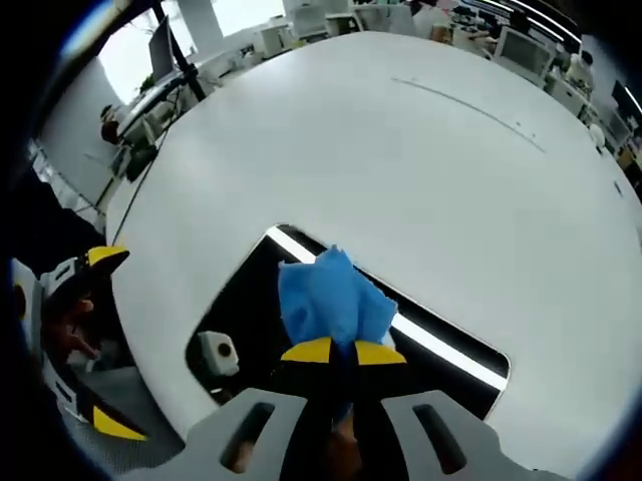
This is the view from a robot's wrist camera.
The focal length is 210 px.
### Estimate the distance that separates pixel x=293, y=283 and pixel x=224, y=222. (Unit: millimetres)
111

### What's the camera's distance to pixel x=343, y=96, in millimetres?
270

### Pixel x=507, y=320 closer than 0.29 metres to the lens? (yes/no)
Yes

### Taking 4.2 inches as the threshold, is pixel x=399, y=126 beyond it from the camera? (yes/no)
Yes

